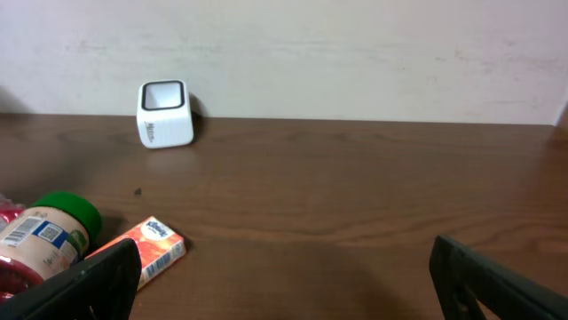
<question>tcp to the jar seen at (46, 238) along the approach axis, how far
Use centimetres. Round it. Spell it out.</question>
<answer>twelve centimetres</answer>
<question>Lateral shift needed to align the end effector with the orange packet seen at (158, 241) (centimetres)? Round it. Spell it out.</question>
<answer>twelve centimetres left</answer>
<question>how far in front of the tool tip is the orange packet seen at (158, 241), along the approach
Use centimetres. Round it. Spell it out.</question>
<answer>fifteen centimetres</answer>
